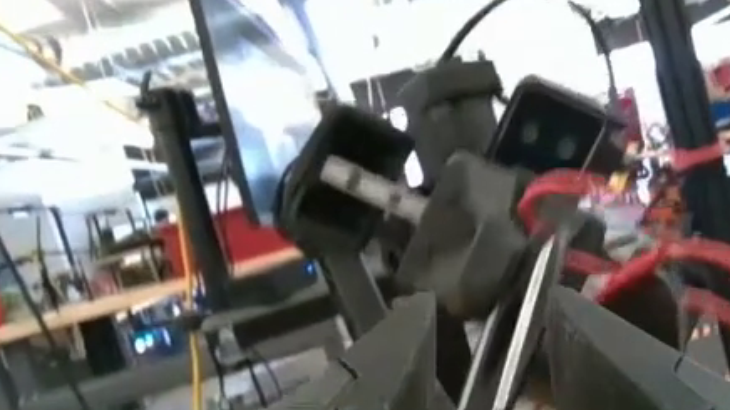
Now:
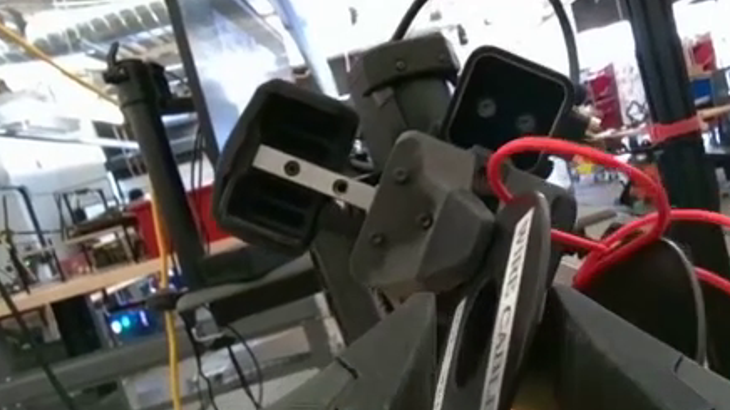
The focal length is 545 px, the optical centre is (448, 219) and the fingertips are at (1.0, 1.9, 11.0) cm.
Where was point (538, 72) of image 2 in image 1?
[577, 106]
